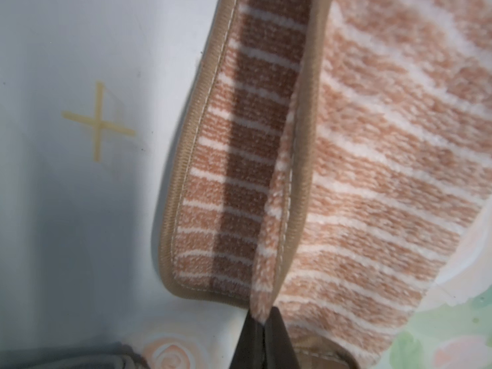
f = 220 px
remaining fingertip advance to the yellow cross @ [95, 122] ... 0.038 m
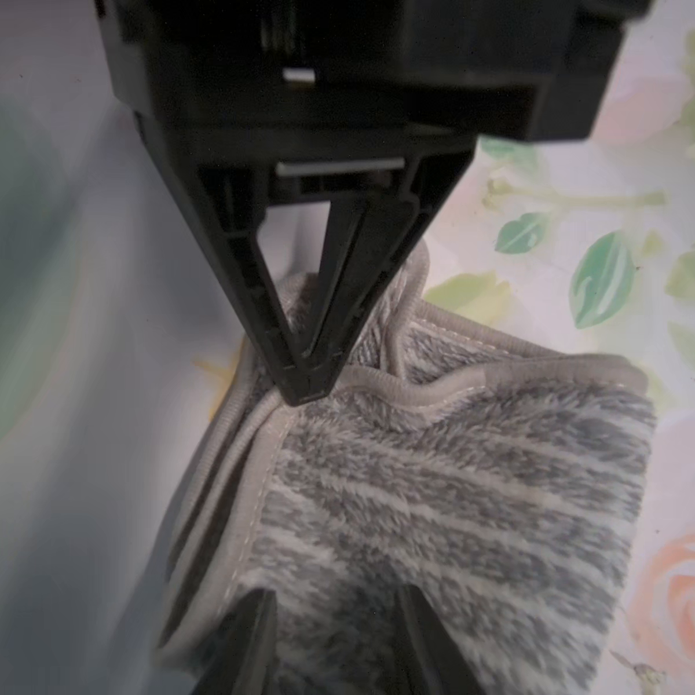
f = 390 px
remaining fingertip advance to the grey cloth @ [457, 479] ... 0.020 m
